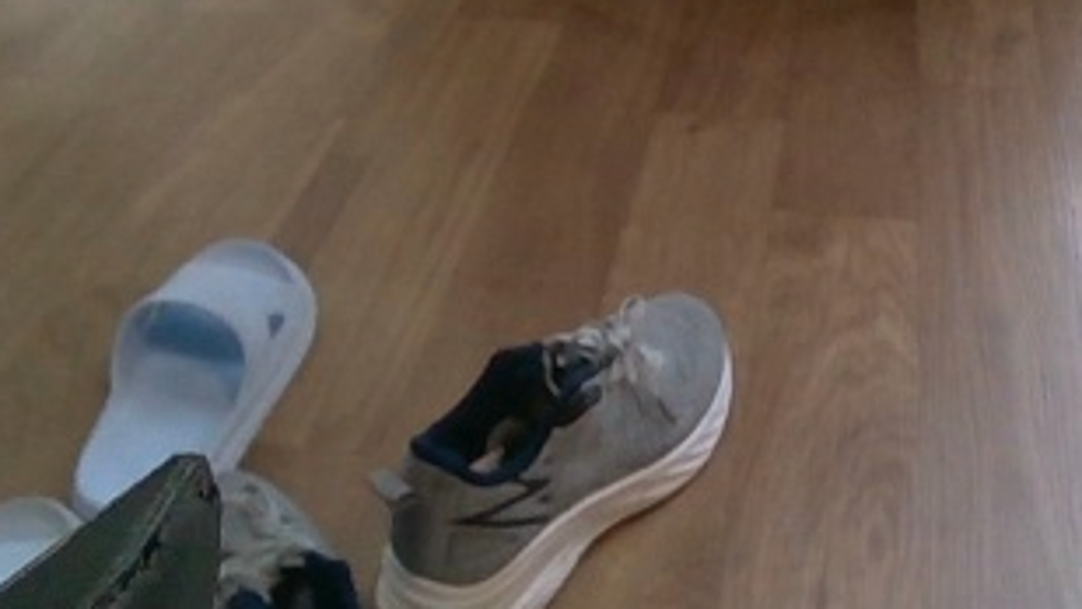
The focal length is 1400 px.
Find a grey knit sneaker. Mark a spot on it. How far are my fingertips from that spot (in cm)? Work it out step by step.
Where the fingertips would meet: pixel (793, 505), depth ≈ 10.0 cm
Grey knit sneaker: pixel (593, 421), depth ≈ 72.6 cm
Forward = object depth − fingertip depth = 72.6 − 10.0 = 62.6 cm
Right of the fingertips ≈ -5.5 cm
Down from the fingertips ≈ 9.7 cm
Straight-line distance = √(forward² + right² + down²) = √(62.6² + (-5.5)² + 9.7²) = 63.6 cm
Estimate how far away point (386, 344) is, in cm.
90.2
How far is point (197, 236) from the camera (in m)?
1.000
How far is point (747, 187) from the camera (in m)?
1.063
